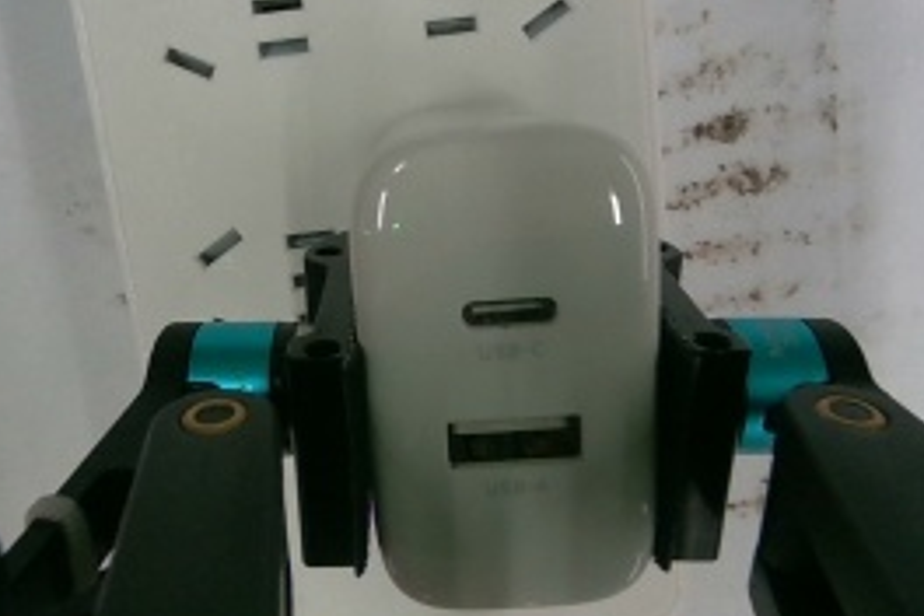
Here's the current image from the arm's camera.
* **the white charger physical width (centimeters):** 2.9
